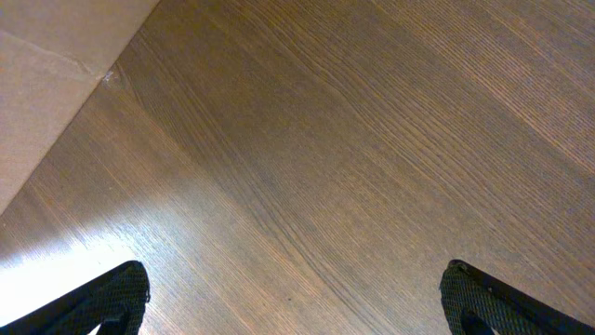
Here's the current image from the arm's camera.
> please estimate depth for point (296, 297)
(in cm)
35.2 centimeters
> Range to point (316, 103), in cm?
34.8 centimeters
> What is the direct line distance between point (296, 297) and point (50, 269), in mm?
359 millimeters
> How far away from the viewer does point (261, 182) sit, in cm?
36.1 centimeters
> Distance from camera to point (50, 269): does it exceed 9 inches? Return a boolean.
True
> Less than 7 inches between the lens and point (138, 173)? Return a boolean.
False
